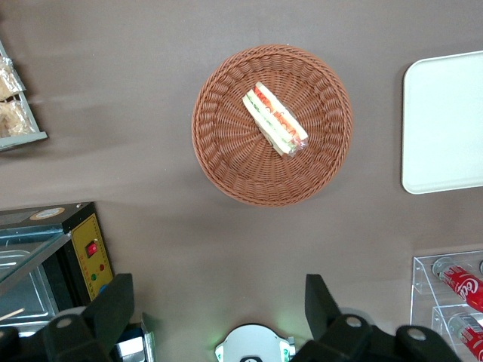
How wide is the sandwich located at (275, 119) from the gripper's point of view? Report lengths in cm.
~5.6 cm
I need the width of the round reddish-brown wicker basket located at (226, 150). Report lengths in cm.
~28.8 cm
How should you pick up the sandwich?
Grip it gently across its narrow width so the soft bread and filling aren't squashed.
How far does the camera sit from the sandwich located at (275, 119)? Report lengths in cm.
~48.9 cm
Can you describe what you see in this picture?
A grey surface holds a round woven basket with a sandwich in it, surrounded by a white tray, red bottles in a clear container, a black and yellow appliance and some wrapped packages, with your dark gripper fingers at the bottom.
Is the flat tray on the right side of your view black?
No, it's white.
